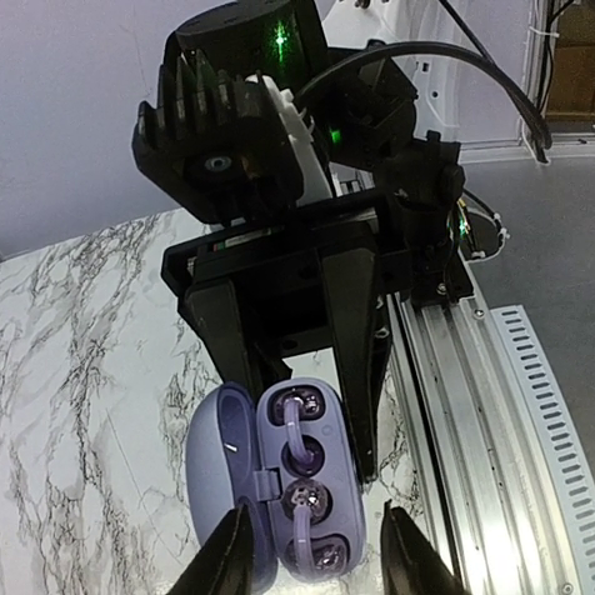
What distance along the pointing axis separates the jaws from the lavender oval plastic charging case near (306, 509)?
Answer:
14 mm.
